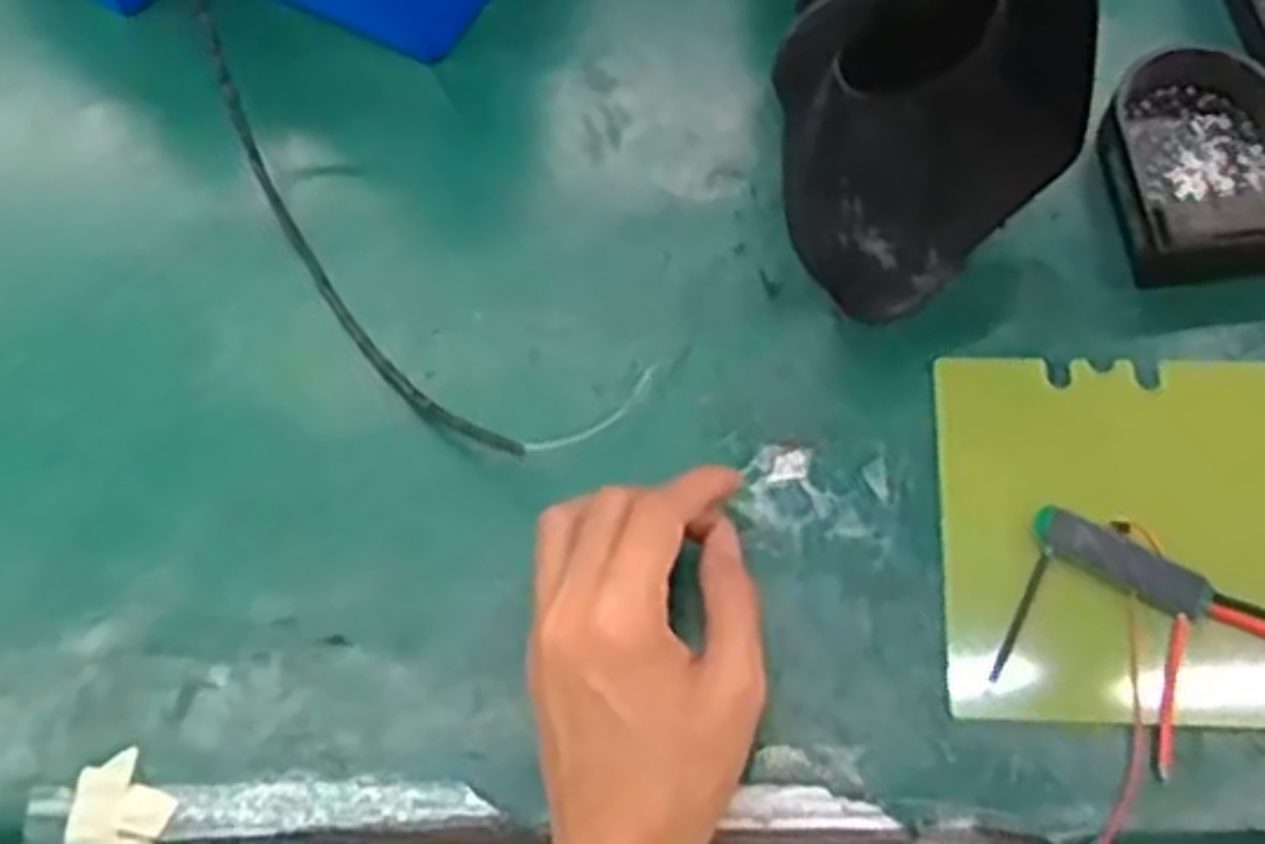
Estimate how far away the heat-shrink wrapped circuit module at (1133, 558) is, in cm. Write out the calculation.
Edges: (1034, 517), (1208, 606)
True span ≈ 7.3 cm
Span in the image = sqrt((1208 - 1034)^2 + (606 - 517)^2) = 195 px
Focal length ≈ 1310 px
Distance from the camera = focal length * true span / span in the image = 1310 * 7.3 / 195 = 49.0 cm
